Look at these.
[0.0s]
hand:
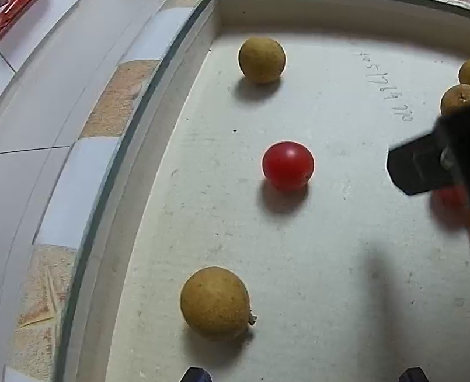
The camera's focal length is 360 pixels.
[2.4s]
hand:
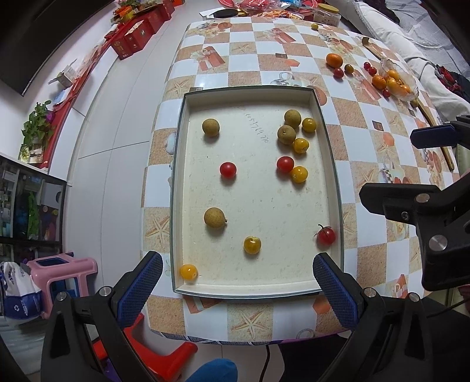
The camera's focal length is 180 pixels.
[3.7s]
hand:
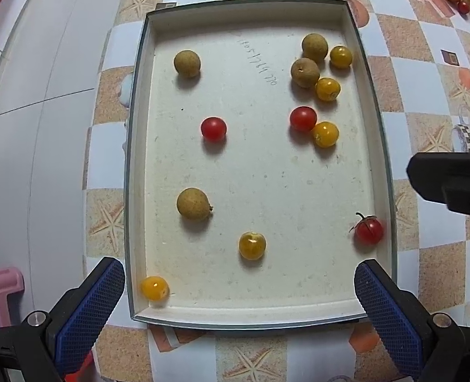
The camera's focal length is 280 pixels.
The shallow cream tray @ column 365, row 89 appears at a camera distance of 8.5 inches.
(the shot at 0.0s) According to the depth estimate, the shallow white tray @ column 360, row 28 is 8.4 inches from the camera.
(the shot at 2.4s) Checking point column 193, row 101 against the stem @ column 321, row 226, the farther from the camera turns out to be point column 193, row 101.
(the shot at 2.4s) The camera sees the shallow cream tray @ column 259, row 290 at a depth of 8.0 inches.
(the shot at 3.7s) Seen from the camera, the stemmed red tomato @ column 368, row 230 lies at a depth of 8.0 inches.
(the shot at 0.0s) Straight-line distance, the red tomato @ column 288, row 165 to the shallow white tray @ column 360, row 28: 5.3 inches.
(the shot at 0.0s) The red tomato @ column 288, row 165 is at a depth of 5.7 inches.
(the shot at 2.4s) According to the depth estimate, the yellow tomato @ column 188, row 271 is 8.4 inches from the camera.
